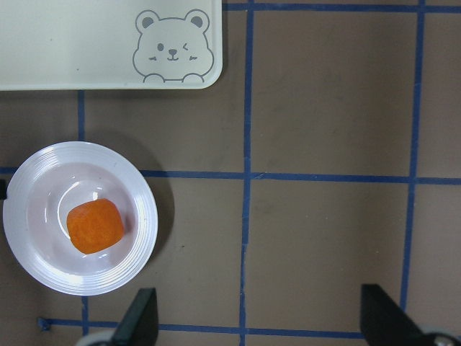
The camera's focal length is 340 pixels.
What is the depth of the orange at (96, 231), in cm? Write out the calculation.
True size: about 6.6 cm
Opposite edges: (87, 202), (102, 249)
Size in pixels = sqrt((102 - 87)^2 + (249 - 202)^2) = 49 px
Depth = focal length * true size / size in pixels = 340 * 6.6 / 49 = 45.8 cm
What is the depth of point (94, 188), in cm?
49.6
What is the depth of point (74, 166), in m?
0.476
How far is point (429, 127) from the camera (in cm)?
47.4
